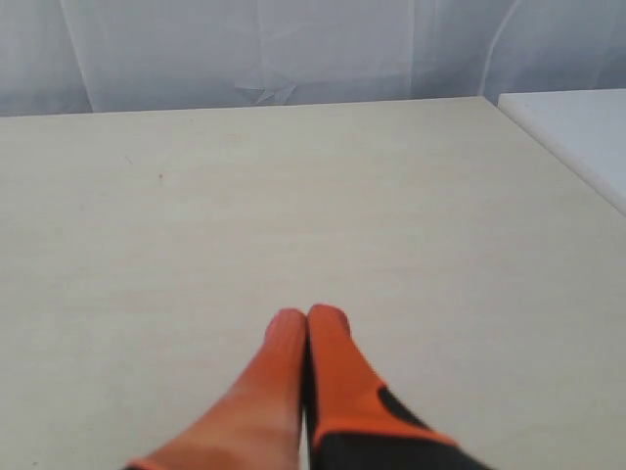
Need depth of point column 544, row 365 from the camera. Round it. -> Around 13 inches.
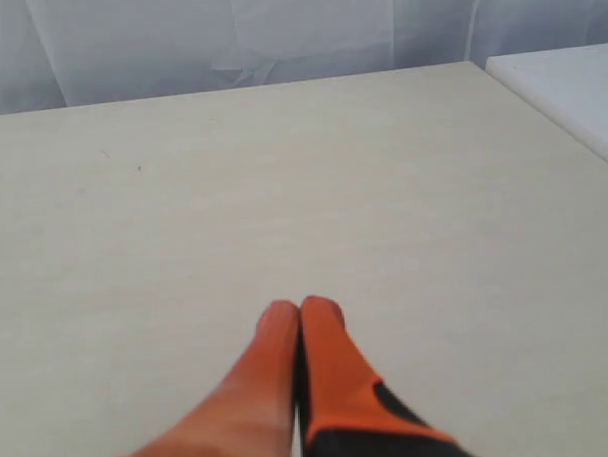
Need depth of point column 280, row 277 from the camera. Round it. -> Around 15 inches.
